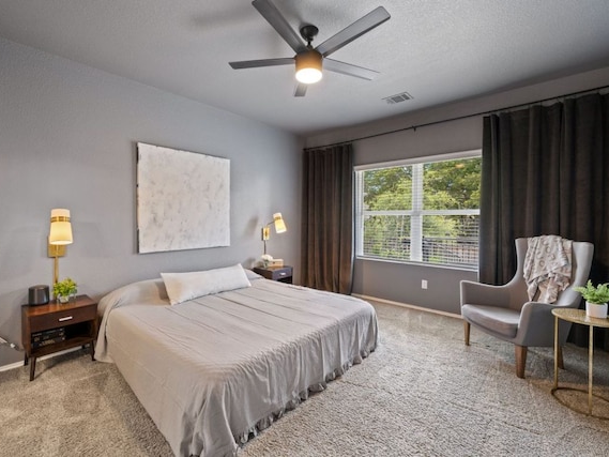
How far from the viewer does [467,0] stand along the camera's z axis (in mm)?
2055

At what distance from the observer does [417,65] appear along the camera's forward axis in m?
2.89

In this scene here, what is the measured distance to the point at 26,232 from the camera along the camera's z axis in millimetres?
2471

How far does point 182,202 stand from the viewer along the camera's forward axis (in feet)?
11.4

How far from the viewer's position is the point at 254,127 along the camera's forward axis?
14.4 ft

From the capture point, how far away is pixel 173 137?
3.44 meters

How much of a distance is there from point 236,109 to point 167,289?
8.06 ft

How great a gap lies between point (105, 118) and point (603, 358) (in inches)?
205

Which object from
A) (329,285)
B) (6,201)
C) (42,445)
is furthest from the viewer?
(329,285)

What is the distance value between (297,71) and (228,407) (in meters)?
2.20

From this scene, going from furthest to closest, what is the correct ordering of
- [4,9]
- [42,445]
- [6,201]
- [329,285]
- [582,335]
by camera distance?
[329,285]
[582,335]
[6,201]
[4,9]
[42,445]

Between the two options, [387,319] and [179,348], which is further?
[387,319]

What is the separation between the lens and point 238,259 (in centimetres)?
421

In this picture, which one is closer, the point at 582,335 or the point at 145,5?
the point at 145,5

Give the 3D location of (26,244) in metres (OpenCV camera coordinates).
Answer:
(-2.39, 0.14, 2.47)

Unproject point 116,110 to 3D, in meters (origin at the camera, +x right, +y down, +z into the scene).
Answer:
(-1.93, -1.20, 2.98)

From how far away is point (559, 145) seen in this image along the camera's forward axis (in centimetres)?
313

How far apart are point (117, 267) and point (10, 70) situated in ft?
6.20

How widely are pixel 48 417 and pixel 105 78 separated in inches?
115

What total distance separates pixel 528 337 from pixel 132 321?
3127 mm

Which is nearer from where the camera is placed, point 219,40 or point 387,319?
point 219,40

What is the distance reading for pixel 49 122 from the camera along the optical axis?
102 inches

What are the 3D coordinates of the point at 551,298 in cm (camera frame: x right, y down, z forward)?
(220, 62, 277)
